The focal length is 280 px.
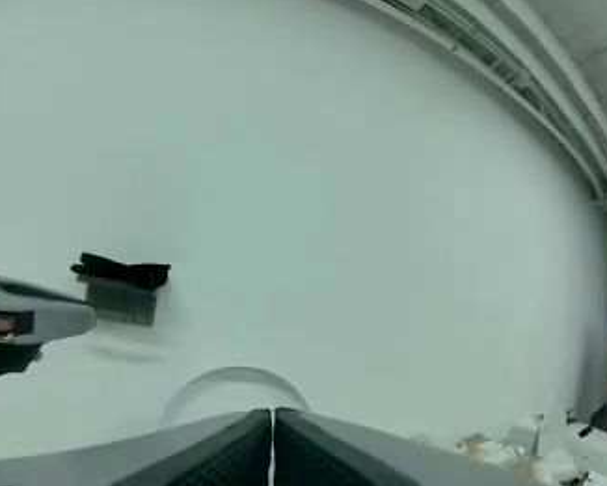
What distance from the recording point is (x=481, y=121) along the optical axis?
1.372m

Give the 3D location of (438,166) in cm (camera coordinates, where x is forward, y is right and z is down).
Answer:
(111.1, 56.1, -32.0)

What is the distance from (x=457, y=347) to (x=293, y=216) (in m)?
0.789

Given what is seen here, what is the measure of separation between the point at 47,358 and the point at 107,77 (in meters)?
0.787

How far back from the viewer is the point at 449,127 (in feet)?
3.991

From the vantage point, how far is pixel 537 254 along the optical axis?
1.372m

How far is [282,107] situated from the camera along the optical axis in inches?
33.94

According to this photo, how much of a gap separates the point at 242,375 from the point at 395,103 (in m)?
1.137

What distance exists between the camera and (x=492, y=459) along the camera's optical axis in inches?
26.59

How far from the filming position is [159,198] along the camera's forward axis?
655 mm

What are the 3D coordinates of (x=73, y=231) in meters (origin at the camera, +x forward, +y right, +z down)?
(0.553, -0.552, -0.037)

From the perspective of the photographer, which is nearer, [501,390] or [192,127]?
[192,127]

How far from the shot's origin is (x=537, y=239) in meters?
1.399

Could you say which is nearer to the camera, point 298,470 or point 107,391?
point 298,470

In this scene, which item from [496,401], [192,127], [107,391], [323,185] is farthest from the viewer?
[496,401]

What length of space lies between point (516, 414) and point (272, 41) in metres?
1.972

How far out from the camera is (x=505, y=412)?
3.440 feet

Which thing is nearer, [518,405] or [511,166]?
[518,405]

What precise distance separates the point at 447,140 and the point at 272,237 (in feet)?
3.157

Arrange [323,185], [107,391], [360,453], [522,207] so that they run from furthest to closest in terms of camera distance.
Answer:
[522,207]
[323,185]
[107,391]
[360,453]

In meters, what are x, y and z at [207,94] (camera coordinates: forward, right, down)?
(0.769, -0.279, -0.453)

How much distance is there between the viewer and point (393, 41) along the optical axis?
1212 mm

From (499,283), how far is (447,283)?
0.387m
